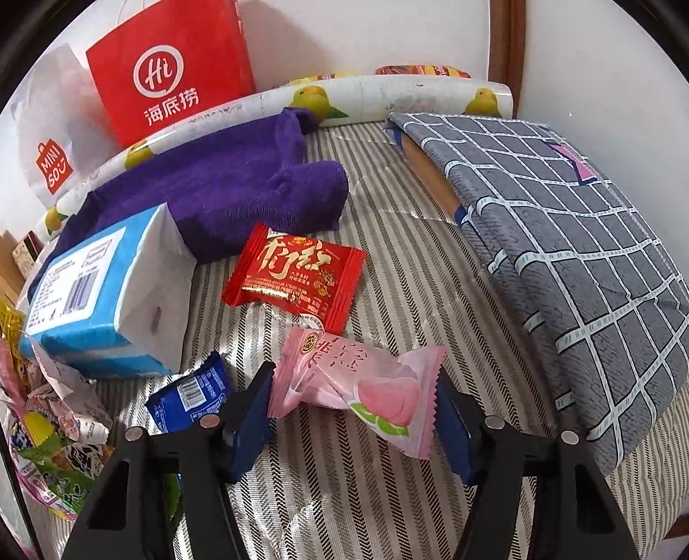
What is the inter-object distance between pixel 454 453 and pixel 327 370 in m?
0.057

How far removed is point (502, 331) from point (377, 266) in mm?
83

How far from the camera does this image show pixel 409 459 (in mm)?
96

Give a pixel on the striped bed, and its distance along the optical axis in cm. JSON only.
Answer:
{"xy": [392, 270], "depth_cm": 16.4}

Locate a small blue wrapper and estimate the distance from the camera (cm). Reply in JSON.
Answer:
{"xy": [191, 395], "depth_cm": 10.8}

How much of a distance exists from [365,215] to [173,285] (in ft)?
0.458

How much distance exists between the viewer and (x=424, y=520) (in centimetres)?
7.7

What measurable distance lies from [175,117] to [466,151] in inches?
15.31

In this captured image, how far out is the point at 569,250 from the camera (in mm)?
120

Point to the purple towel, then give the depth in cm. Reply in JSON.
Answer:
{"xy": [222, 190], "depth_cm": 24.3}

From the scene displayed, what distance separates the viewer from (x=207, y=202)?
0.763 ft

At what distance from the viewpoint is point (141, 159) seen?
0.278 m

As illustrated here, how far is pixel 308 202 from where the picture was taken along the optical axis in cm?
16.2

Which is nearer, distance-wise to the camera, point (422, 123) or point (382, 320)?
point (382, 320)

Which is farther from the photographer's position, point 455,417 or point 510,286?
point 510,286

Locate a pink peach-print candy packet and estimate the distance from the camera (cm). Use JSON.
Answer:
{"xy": [361, 390], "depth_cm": 9.7}

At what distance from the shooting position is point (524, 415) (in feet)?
0.324

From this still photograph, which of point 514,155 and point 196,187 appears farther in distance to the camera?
point 196,187

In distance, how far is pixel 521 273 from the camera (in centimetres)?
11.2

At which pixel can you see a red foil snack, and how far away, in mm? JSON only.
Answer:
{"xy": [296, 277], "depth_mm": 140}

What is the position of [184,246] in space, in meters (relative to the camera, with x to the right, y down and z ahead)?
(-0.107, -0.024, 0.161)

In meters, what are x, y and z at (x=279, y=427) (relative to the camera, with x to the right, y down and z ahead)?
(-0.030, 0.066, 0.110)
